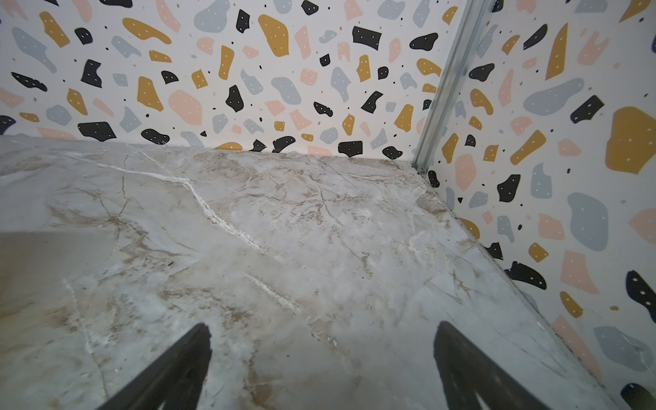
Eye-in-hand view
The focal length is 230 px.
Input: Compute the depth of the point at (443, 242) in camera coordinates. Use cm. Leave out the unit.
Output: 31.2
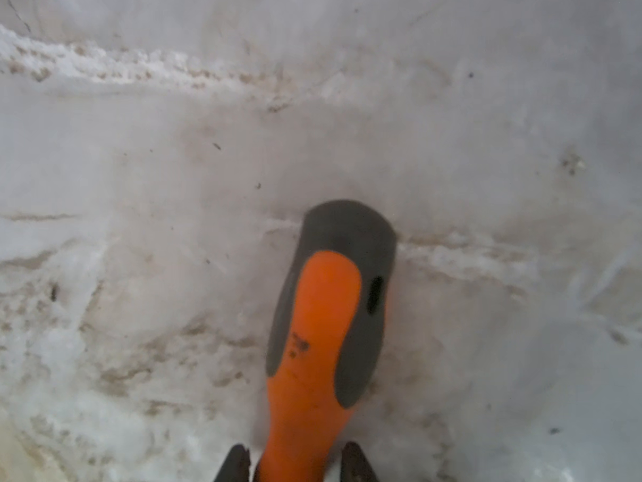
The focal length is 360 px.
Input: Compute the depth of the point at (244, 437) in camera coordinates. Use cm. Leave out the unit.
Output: 10.1
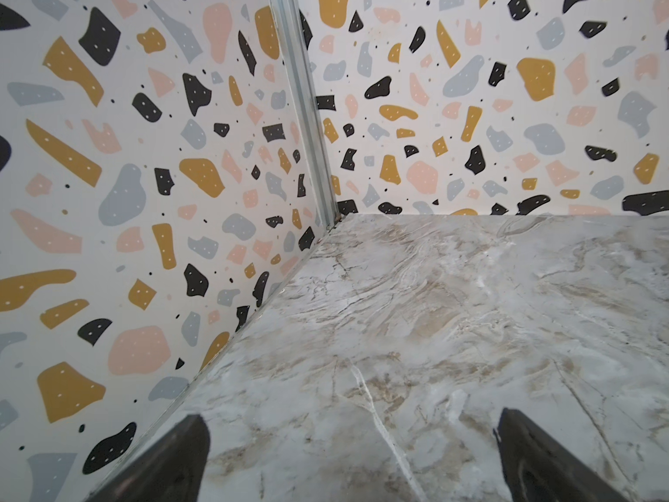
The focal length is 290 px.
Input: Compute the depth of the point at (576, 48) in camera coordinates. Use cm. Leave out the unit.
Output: 35.6
